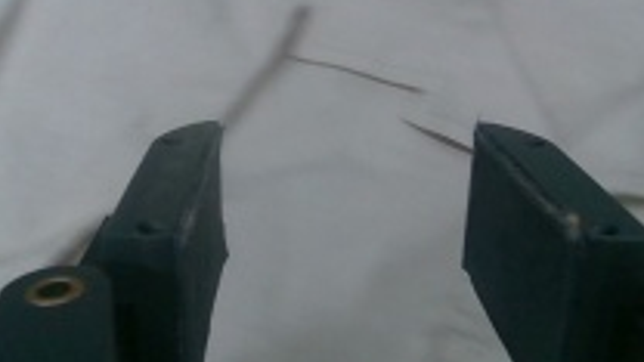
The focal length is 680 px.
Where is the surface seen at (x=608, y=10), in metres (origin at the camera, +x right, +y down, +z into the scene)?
(0.096, -0.057, 0.227)

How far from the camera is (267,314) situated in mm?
188

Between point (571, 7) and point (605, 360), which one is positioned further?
point (571, 7)

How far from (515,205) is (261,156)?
0.13 m

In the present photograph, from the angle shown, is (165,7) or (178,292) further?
(165,7)

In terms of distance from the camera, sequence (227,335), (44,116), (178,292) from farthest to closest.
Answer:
(44,116), (227,335), (178,292)

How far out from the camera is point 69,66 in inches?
8.48

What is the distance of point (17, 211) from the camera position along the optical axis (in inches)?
7.76

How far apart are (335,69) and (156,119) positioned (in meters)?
0.06

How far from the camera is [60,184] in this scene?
20.1 cm

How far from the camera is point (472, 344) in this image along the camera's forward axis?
18.6 centimetres

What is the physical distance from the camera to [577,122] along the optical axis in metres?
0.21

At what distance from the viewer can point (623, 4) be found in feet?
0.75

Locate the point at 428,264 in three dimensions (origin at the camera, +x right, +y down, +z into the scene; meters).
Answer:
(0.030, 0.023, 0.194)

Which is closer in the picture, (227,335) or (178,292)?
(178,292)

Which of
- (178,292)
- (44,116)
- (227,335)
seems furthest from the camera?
(44,116)

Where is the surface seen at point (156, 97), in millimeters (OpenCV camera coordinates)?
(-53, -27, 212)

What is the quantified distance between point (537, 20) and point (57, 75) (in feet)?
0.53

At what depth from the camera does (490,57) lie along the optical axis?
0.721 ft

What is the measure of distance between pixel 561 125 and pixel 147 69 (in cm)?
13.3

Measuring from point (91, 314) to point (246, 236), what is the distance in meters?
0.13

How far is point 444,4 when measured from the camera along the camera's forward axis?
227 mm
